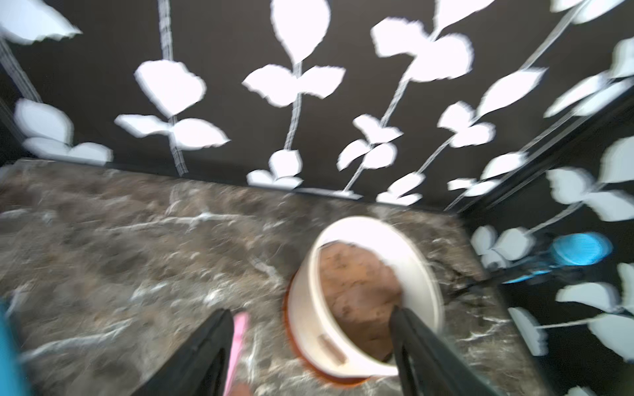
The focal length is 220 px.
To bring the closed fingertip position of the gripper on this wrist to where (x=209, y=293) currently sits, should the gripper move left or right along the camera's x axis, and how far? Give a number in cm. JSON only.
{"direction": "left", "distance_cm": 18.6}

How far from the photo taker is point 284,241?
20.08 inches

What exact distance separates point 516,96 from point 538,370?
0.583 metres

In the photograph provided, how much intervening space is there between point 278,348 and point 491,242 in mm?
727

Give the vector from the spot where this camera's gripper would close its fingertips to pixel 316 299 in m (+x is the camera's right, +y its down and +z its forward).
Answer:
(0.006, 0.078, 0.187)

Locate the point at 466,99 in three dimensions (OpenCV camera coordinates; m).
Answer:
(0.325, -0.182, 0.465)

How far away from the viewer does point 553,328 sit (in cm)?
55.6

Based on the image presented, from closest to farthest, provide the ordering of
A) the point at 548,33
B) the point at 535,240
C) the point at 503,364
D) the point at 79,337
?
the point at 79,337 → the point at 548,33 → the point at 503,364 → the point at 535,240

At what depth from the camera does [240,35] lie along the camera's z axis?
34.7cm

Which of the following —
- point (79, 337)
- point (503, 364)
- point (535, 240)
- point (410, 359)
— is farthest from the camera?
point (535, 240)

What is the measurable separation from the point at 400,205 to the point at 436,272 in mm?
209

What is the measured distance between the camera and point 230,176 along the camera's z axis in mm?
576

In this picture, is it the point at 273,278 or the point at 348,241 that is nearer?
the point at 348,241

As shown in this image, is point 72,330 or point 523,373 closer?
point 72,330

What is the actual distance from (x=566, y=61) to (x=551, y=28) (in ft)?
0.315

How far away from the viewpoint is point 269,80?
404mm

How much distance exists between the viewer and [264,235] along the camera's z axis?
0.503m

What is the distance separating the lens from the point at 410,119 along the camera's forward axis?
1.611 ft

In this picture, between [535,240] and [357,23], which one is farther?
[535,240]

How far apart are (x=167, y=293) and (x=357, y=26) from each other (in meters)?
0.522

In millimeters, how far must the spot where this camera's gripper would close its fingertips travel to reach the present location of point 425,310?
323

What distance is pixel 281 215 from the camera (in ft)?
1.805

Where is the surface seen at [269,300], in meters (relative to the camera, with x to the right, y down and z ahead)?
(-0.080, 0.195, 0.428)

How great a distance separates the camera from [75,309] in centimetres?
33.8

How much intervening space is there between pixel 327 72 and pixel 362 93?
82mm

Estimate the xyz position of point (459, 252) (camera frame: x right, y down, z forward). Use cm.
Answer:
(43.9, 16.9, 65.9)

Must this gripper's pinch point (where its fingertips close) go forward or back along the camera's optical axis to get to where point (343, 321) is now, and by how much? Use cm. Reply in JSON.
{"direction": "forward", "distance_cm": 23.9}
